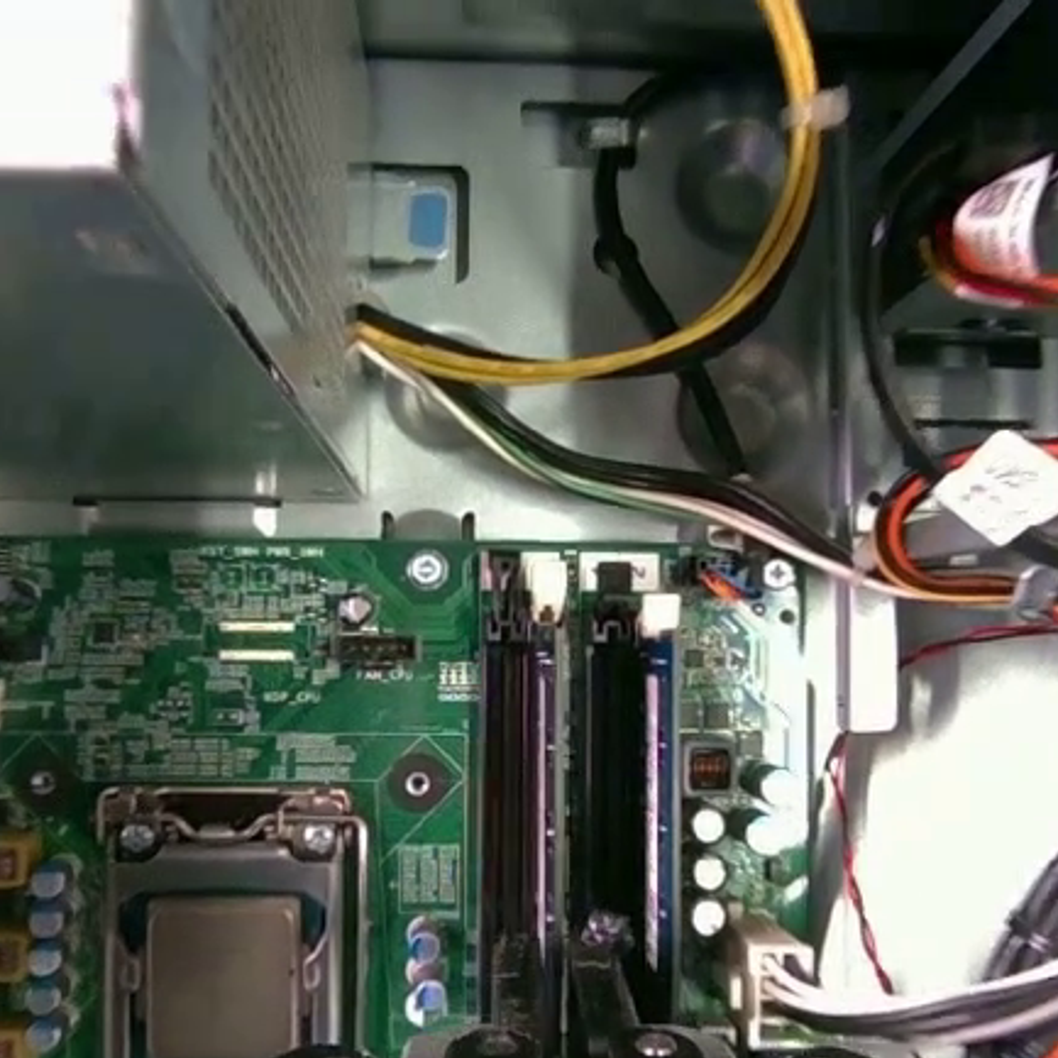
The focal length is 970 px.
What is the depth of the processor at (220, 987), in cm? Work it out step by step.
True span: about 3.0 cm
Edges: (145, 987), (299, 987)
Span in the image = 299 - 145 = 154 px
Depth = focal length * true span / span in the image = 970 * 3.0 / 154 = 18.9 cm
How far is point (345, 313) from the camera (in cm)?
17.0
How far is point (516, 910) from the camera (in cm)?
19.1
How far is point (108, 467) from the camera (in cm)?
16.6
